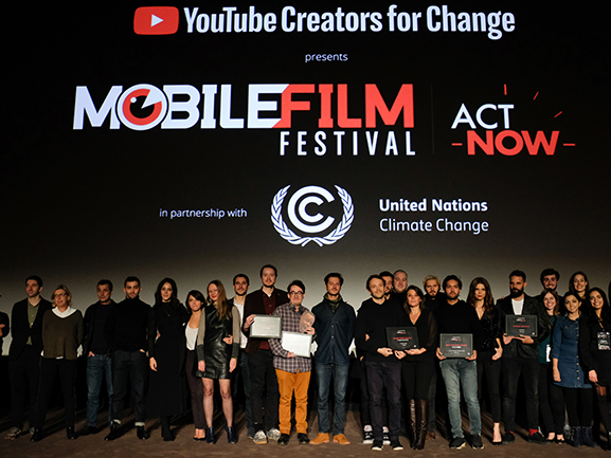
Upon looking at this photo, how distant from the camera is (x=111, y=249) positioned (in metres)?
6.49

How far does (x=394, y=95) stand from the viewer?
6584mm

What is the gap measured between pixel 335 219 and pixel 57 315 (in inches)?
119

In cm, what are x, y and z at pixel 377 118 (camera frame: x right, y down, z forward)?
(84, -129, 655)

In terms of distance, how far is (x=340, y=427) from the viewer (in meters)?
4.97

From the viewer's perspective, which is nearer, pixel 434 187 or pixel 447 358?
pixel 447 358

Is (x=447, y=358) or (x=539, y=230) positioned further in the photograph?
(x=539, y=230)

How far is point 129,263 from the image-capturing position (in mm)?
6451

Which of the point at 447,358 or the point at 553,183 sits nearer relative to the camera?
the point at 447,358

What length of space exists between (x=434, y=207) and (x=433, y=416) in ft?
7.70

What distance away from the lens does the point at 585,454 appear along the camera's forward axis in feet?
14.7

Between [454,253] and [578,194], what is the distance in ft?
5.17

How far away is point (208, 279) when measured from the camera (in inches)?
251

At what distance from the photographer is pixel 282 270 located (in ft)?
20.9

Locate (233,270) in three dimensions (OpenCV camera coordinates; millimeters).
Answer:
(-815, 468, 6390)

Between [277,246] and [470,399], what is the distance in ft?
8.87

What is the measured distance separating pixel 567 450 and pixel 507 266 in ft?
7.15

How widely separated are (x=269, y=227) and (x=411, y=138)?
195cm

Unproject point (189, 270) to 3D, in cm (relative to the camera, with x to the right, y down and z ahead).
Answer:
(-132, 47, 640)

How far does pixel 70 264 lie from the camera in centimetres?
649

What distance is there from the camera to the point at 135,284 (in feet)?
17.3
